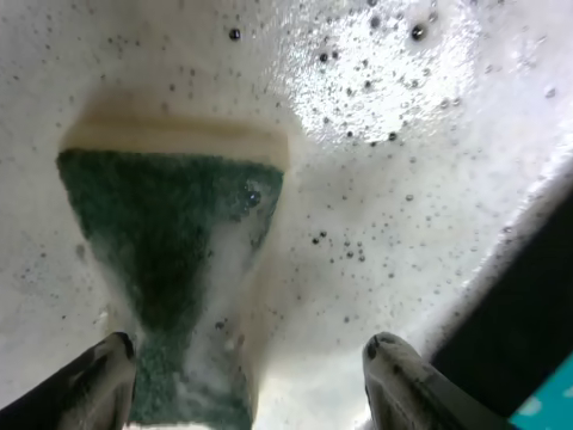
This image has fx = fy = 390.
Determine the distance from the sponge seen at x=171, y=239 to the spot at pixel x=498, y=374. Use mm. about 103 millimetres
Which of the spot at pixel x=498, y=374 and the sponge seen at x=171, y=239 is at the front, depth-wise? the sponge seen at x=171, y=239
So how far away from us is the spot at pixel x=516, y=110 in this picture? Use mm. about 112 millimetres
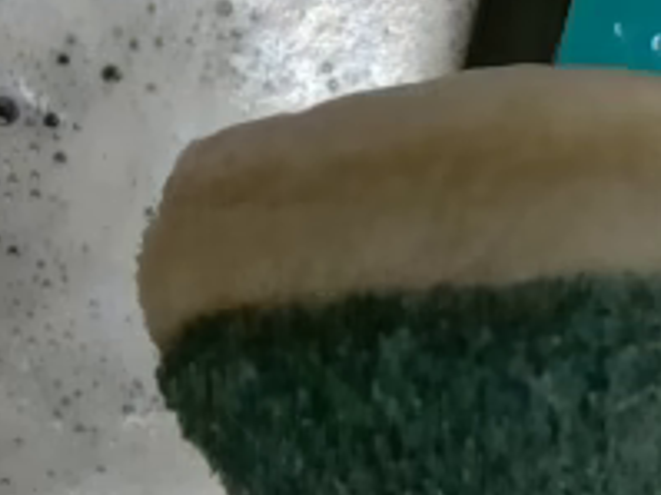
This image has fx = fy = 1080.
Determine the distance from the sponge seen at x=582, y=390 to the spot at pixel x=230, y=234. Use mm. about 27 millimetres
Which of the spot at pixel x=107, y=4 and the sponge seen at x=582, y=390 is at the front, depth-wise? the sponge seen at x=582, y=390
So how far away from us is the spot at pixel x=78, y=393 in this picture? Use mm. about 212 millimetres
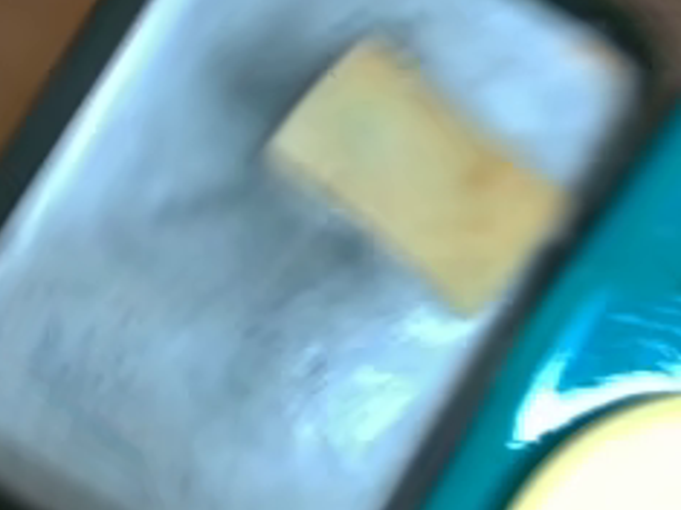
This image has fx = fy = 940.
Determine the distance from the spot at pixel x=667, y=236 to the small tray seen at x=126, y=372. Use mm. about 212 millimetres
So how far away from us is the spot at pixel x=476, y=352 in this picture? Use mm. about 346 millimetres
